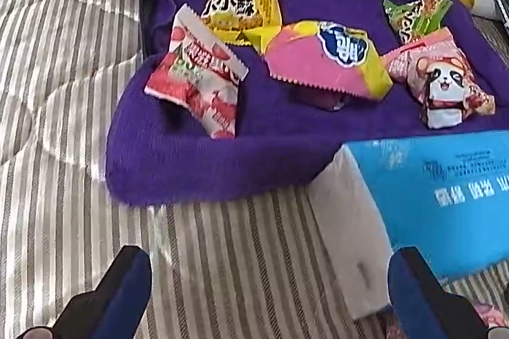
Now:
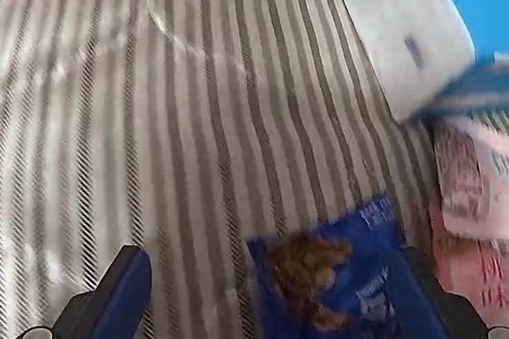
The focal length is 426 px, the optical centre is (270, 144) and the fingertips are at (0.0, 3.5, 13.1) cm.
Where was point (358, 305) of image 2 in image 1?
out of view
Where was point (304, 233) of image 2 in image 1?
out of view
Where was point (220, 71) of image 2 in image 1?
[217, 295]
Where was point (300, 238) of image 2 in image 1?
out of view
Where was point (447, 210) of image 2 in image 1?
out of view
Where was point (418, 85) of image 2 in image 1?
[367, 299]
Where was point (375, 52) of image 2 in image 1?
[336, 262]
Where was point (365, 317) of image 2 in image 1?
out of view
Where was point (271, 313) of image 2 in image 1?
out of view
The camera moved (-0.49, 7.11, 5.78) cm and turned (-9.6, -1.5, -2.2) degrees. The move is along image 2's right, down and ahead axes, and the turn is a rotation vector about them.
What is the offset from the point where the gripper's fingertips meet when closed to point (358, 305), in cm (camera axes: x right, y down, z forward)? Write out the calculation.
Match in image 1: out of view, so can't triangulate
Depth by eye ≈ 12.4 cm
Right of the camera ≈ 2.7 cm
Down from the camera ≈ 5.0 cm
Offset = (right, down, depth) - fingertips = (2.7, 5.0, 12.4) - (0.0, 3.5, 13.1) = (2.7, 1.5, -0.7) cm
If I closed now, would that point be between the fingertips? maybe
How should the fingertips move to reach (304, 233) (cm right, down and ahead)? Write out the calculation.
Match in image 1: out of view, so can't triangulate
Depth by eye ≈ 13.3 cm
Right of the camera = (x - centre x) * depth / focal length = (304 - 270) * 13.3 / 426 = 1.1 cm
Down from the camera = (y - centre y) * depth / focal length = (233 - 144) * 13.3 / 426 = 2.8 cm
Offset = (right, down, depth) - fingertips = (1.1, 2.8, 13.3) - (0.0, 3.5, 13.1) = (1.1, -0.7, 0.2) cm
If I closed now, would that point be between the fingertips? yes
